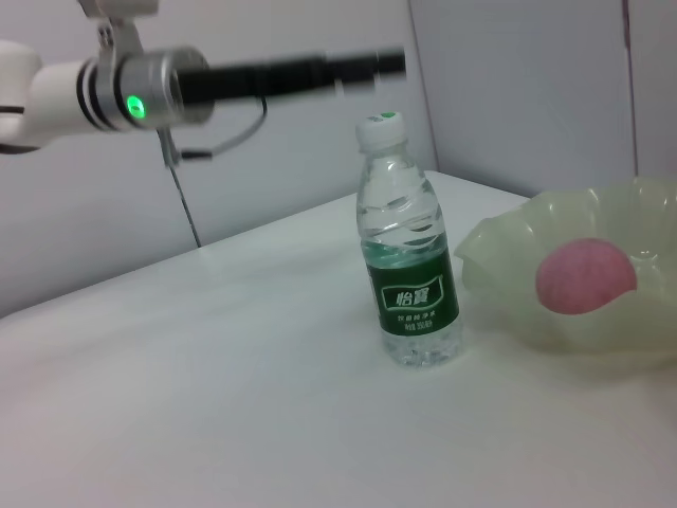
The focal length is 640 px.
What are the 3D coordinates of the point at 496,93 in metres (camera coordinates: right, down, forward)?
(0.173, -0.186, 0.740)

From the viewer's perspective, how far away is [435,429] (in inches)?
15.69

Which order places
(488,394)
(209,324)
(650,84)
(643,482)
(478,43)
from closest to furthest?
(643,482) → (488,394) → (650,84) → (209,324) → (478,43)

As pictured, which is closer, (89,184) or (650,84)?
(650,84)

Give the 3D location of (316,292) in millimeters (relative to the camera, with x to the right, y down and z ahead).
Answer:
(-28, 37, 627)

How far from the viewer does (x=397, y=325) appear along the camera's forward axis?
448mm

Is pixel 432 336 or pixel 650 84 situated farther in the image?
pixel 650 84

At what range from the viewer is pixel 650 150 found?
54.6 cm

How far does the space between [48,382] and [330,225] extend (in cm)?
36.6

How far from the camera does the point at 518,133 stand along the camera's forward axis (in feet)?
2.376

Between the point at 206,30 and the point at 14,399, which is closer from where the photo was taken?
the point at 14,399

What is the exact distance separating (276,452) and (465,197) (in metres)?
0.462

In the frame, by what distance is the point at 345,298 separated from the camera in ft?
1.971

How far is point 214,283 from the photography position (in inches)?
28.04

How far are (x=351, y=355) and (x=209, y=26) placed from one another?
47.7cm

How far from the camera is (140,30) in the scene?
74.8cm

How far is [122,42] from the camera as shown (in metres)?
0.458

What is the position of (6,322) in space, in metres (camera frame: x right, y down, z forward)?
(-0.389, 0.077, 0.743)

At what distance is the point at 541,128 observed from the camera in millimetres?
681

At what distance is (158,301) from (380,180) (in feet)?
1.228

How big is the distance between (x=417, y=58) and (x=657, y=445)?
671mm

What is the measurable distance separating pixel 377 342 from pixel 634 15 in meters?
0.329

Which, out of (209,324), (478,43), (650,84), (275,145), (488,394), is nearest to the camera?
(488,394)
